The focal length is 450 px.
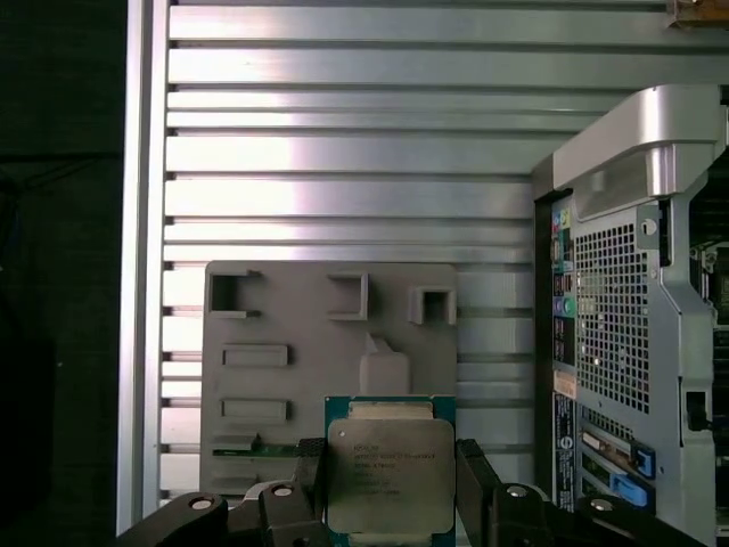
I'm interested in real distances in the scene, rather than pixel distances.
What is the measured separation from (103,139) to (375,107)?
1.128 meters

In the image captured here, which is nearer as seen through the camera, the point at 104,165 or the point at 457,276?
the point at 457,276

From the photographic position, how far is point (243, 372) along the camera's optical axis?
38.5 cm

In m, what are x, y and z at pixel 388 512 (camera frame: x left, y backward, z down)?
(-0.009, -0.149, 0.078)

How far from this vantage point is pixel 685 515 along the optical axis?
0.224 metres

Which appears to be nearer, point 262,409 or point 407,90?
point 262,409

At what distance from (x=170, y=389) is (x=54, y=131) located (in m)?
1.197

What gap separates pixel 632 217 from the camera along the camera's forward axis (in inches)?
10.54

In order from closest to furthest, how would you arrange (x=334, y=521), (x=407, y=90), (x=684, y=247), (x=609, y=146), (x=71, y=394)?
(x=334, y=521) < (x=684, y=247) < (x=609, y=146) < (x=407, y=90) < (x=71, y=394)

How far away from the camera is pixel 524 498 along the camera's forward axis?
0.357ft

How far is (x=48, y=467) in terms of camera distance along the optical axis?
3.904 feet

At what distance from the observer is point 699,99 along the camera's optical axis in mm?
229

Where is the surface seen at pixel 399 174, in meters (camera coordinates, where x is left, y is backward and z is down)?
(-0.033, -0.400, -0.091)

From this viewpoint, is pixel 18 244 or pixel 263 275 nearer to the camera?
pixel 263 275

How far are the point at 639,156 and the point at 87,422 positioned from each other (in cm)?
137.6

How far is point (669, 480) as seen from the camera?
23.4cm

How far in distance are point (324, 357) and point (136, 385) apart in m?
0.168

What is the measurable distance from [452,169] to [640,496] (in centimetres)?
27.6

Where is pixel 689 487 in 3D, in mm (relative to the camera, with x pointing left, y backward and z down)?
(-164, -224, 105)

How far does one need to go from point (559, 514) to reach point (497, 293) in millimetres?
299

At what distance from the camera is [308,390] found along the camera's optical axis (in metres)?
0.386

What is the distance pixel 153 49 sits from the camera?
0.403 meters

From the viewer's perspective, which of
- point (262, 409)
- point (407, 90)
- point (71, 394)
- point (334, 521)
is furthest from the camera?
point (71, 394)
